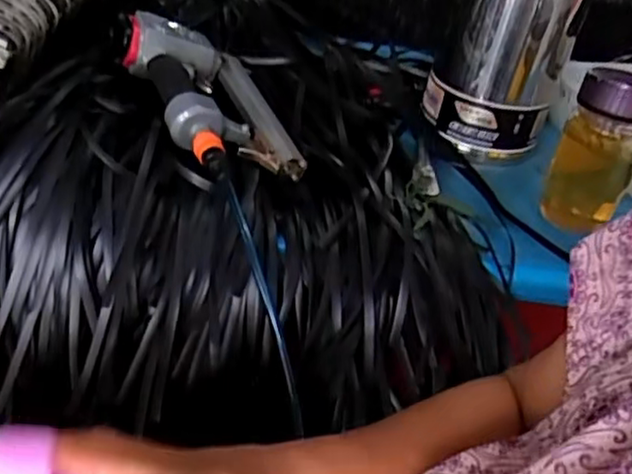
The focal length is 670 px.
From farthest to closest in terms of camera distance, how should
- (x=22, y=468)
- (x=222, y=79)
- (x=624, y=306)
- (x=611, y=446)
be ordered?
1. (x=222, y=79)
2. (x=624, y=306)
3. (x=611, y=446)
4. (x=22, y=468)

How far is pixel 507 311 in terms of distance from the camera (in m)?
0.650

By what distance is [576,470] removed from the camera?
8.73 inches

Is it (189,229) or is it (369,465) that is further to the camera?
(189,229)

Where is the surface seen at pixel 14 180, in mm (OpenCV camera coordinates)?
(-278, -53, 601)

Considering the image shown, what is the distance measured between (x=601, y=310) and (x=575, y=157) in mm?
480

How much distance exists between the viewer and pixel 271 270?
61.6 cm

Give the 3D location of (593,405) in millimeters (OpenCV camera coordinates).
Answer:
(102, 62, 253)

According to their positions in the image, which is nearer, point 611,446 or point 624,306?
point 611,446

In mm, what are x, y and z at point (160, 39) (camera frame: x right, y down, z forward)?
(-171, -216, 720)

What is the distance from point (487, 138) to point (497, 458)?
0.572 m

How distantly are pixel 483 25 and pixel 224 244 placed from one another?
0.421 meters

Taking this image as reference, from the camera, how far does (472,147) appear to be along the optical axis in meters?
0.821

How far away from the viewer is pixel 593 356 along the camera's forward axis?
0.285m

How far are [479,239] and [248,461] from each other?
460mm

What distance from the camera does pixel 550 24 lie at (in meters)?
0.766

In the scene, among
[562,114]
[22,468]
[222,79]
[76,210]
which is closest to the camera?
[22,468]

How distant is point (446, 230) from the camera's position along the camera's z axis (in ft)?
2.211

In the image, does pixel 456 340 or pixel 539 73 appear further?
pixel 539 73

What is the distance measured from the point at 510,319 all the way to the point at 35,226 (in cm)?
45.5

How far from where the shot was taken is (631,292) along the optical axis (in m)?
0.275

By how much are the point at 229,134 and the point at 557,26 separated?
0.398 m

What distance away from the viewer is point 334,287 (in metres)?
0.621
